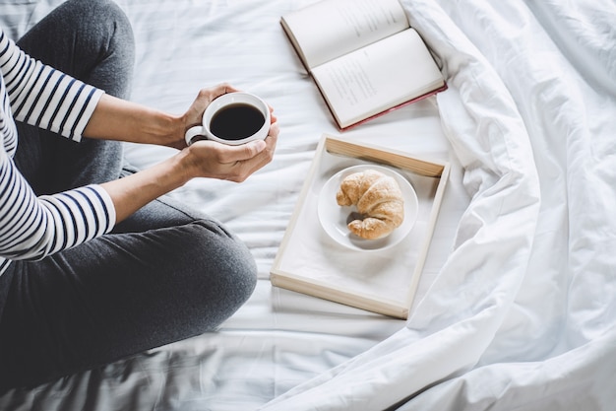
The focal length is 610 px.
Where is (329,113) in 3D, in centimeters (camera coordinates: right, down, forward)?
(4, -17, 115)

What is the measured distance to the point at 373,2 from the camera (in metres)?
1.22

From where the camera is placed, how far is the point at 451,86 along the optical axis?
114cm

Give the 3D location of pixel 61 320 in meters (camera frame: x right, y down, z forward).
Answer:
(-0.32, 0.15, 0.78)

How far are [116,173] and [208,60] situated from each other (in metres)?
0.35

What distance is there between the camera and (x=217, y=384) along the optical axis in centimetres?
89

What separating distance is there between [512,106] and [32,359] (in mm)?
803

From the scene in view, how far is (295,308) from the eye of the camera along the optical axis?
37.5 inches

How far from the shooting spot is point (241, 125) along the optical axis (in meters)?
0.85

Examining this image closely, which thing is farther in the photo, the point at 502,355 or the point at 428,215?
the point at 428,215

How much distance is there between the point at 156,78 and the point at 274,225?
414mm

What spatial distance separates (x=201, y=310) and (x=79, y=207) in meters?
0.21

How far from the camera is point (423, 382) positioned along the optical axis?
0.79 m

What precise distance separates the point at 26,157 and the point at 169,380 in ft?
1.29

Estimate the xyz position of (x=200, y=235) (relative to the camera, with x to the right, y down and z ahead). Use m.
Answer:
(-0.15, 0.04, 0.86)

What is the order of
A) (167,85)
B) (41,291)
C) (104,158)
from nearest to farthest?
(41,291) → (104,158) → (167,85)

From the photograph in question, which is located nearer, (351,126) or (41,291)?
(41,291)

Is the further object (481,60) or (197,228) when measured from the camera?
(481,60)

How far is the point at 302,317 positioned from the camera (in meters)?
0.94

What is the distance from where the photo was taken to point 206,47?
1242mm

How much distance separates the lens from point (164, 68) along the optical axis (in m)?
1.22

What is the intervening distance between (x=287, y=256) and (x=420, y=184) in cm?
27

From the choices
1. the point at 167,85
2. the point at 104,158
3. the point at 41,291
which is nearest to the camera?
the point at 41,291
